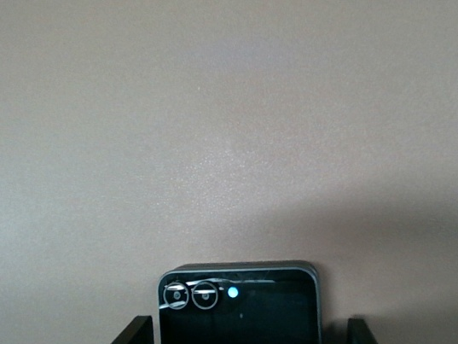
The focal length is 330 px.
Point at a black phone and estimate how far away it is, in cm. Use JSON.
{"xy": [241, 339], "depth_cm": 14.2}
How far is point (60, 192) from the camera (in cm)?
17.2
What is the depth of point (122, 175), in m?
0.166
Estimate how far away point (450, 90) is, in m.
0.142
